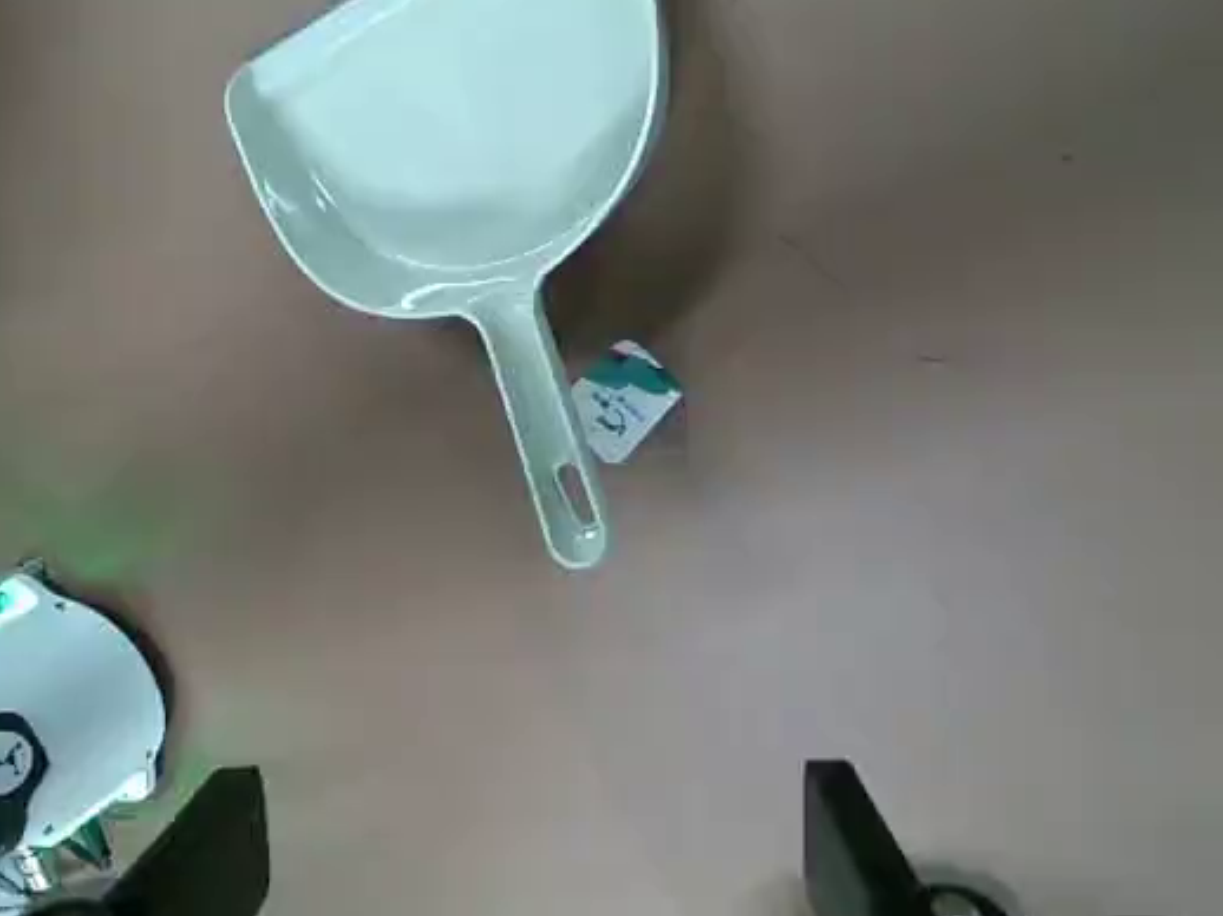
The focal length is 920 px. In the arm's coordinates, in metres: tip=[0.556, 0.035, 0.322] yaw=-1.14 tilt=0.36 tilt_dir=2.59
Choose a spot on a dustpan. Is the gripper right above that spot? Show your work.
Dustpan: at (454, 126)
Going straight down, the gripper lands at: (770, 366)
Gap right in the image ≈ -0.161 m
Gap up in the image ≈ 0.114 m
Image right, in the arm's axes = (cos(yaw), sin(yaw)) = (cos(-1.14), sin(-1.14)) = (0.418, -0.909)
Image up, in the arm's axes = (-sin(yaw), cos(yaw)) = (0.909, 0.418)
Move = gap right * image right + gap up * image up = -0.161 * (0.418, -0.909) + 0.114 * (0.909, 0.418) = (0.036, 0.194) m
Goal = tip + move = (0.556, 0.035) + (0.036, 0.194) = (0.592, 0.229) m
Distance to move = sqrt(0.036^2 + 0.194^2) = 0.197 m
Lined up (within 0.02 m)? 0.197 >= 0.02, so no
